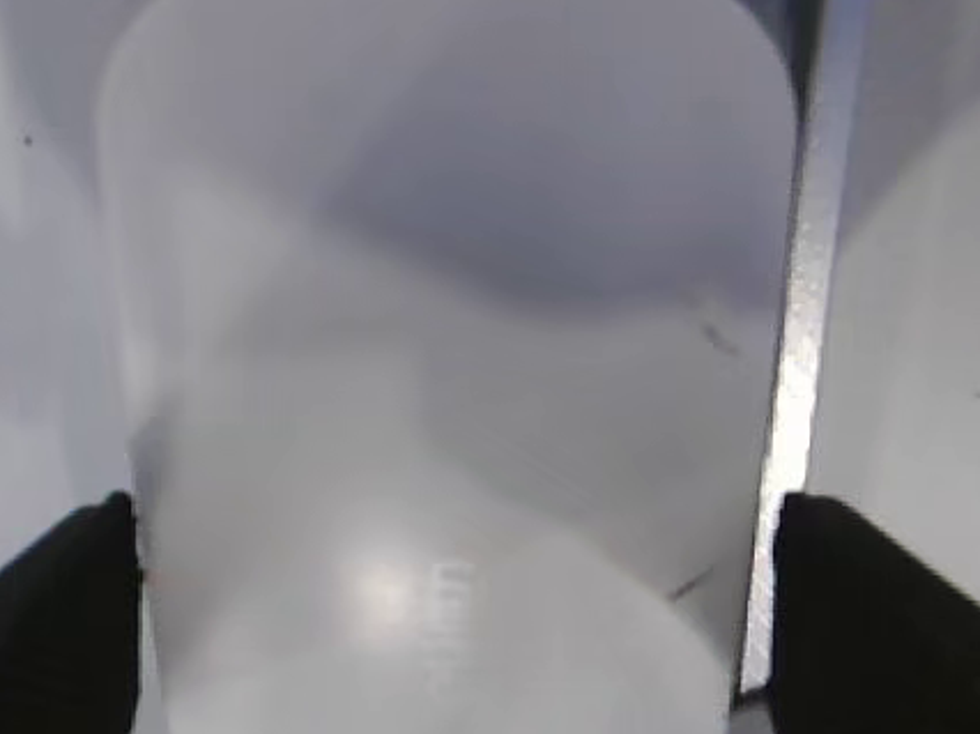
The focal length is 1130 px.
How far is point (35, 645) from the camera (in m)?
0.092
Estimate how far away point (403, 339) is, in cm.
10.5
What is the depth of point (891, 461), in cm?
15.9
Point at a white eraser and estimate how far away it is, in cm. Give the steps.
Position in the image: (435, 406)
Endpoints: (136, 444), (760, 444)
Apparent size = 760 - 136 = 624 px
True size ~ 6.0 cm
Depth = focal length * true size / apparent size = 1130 * 6.0 / 624 = 10.9 cm
